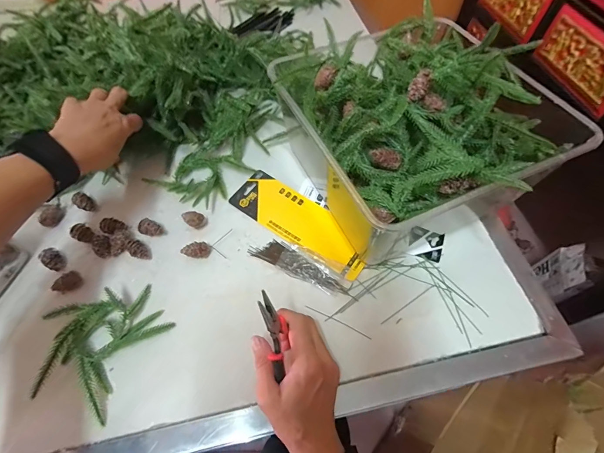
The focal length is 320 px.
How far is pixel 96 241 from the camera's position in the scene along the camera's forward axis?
0.43 metres

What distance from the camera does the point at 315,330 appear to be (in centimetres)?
33.8

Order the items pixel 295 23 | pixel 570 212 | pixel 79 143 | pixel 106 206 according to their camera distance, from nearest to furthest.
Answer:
pixel 79 143
pixel 106 206
pixel 295 23
pixel 570 212

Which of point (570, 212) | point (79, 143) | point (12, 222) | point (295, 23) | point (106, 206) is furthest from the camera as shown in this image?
point (570, 212)

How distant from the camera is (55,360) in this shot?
0.36 metres

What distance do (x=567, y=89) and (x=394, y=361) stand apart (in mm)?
821

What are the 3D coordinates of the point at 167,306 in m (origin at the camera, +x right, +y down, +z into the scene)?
(-0.171, 0.102, 0.409)

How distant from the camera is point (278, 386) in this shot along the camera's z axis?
0.998 feet

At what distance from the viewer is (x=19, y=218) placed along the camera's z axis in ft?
0.99

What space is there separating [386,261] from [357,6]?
91.3cm

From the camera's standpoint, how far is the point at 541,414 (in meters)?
0.63

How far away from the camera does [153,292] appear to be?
0.42 metres

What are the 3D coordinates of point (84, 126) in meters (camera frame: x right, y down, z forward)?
(-0.248, -0.115, 0.366)

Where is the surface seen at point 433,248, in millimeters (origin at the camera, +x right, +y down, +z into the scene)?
(184, 31, 447)

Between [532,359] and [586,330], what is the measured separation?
2.979 feet

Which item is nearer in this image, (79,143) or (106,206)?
(79,143)

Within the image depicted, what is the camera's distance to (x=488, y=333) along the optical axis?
0.39 m

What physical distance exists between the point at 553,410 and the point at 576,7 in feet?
2.76

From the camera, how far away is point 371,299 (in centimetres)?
41.2

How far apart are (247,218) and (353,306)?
0.20 m

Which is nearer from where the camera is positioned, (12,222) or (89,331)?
(12,222)

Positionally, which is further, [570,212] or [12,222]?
[570,212]

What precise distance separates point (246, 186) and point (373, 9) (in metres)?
0.84
